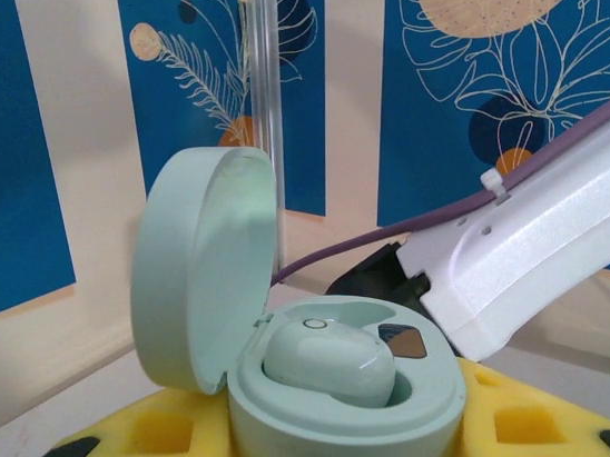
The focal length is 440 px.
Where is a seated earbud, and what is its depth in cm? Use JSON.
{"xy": [332, 358], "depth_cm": 6.6}
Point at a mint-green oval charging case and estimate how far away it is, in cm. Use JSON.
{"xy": [178, 339], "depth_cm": 5.8}
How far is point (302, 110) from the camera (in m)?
0.83
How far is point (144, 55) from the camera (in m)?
0.62
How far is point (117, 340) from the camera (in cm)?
65.4
